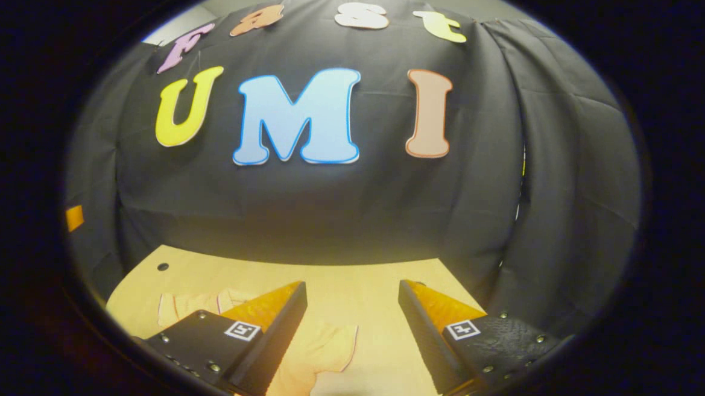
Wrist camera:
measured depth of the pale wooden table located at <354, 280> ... 50.2 centimeters
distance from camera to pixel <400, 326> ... 32.7 centimeters
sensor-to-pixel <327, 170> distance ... 51.4 centimeters
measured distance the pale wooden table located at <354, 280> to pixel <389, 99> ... 59.9 centimeters
